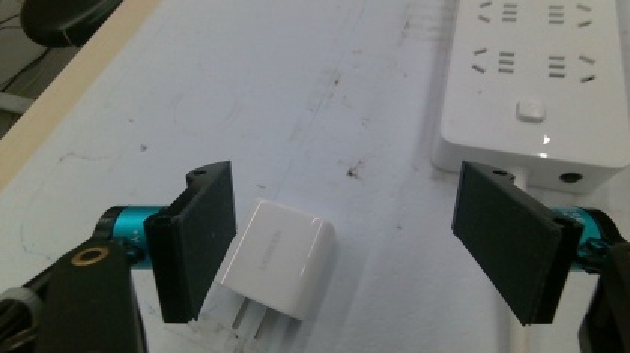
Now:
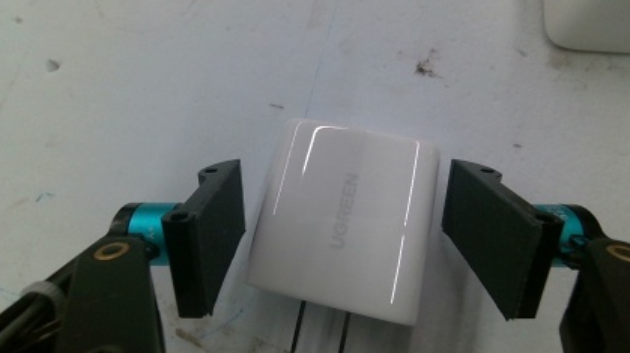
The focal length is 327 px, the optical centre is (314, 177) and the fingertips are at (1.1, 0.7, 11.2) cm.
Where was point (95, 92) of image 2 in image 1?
[162, 166]
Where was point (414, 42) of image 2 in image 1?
[350, 155]
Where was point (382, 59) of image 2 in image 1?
[328, 164]
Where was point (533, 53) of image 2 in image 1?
[422, 169]
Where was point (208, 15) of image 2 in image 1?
[233, 127]
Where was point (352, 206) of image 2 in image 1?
[275, 248]
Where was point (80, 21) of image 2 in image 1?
[163, 123]
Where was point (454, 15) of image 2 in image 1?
[378, 140]
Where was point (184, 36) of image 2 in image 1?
[217, 138]
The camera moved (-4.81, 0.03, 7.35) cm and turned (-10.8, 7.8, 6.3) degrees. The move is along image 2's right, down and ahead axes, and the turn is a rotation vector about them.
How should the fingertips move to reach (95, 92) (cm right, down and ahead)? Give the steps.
In image 1: (162, 166)
Lens distortion: small, but the point shifts too little to triangulate reliably
Depth by eye ≈ 13.3 cm
Right of the camera = (x - centre x) * depth / focal length = (95 - 314) * 13.3 / 327 = -8.9 cm
Down from the camera = (y - centre y) * depth / focal length = (92 - 177) * 13.3 / 327 = -3.5 cm
From the fingertips = (right, down, depth) - fingertips = (-8.9, -3.5, 13.3) - (1.1, 0.7, 11.2) = (-10.0, -4.2, 2.1) cm
Between the fingers? no
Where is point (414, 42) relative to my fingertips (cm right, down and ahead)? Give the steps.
In image 1: (350, 155)
Lens distortion: small
Without the rotation = (350, 155) rotated by (10.8, -7.8, -6.3) degrees = (300, 90)
Parallax in x = 300 - 414 = -114 px
Pixels from centre = 300 - 314 = -14 px
Depth = (focal length * move right - pixels from centre * move ahead) / parallax = (327 * (-4.81) - (-14) * 7.35) / (-114) = (-1572.87 - (-102.9)) / (-114) = -1469.97 / (-114) = 12.9 cm
Right of the camera = (x - centre x) * depth / focal length = (414 - 314) * 12.9 / 327 = 3.9 cm
Down from the camera = (y - centre y) * depth / focal length = (42 - 177) * 12.9 / 327 = -5.3 cm
From the fingertips = (right, down, depth) - fingertips = (3.9, -5.3, 12.9) - (1.1, 0.7, 11.2) = (2.8, -6.0, 1.7) cm
Between the fingers? no
